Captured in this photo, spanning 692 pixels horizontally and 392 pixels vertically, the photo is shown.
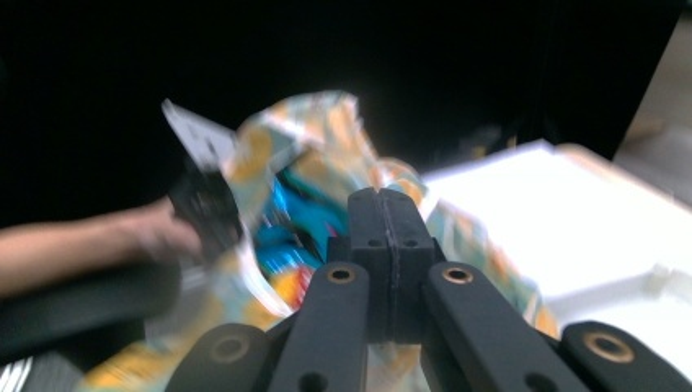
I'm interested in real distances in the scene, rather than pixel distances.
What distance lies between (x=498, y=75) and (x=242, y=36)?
1014mm

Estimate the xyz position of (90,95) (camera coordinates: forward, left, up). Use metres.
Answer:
(1.091, 0.790, 0.309)

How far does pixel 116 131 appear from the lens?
3.825 ft

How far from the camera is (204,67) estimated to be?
1142 millimetres

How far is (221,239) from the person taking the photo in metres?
0.301

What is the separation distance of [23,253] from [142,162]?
3.127ft

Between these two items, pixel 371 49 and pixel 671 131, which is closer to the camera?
pixel 371 49

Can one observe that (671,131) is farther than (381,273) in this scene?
Yes

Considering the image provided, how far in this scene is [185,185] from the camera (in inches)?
11.70

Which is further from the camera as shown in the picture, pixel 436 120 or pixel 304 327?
pixel 436 120

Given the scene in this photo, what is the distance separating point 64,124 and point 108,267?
978 mm

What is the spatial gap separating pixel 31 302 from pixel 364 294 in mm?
479

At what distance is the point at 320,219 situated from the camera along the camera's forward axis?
0.152 m

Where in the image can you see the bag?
[327, 138]

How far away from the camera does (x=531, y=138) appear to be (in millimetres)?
1544

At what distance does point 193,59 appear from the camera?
1121mm

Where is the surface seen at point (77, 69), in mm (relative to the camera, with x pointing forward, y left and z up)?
(1045, 795, 374)

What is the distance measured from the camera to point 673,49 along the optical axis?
4.201 feet
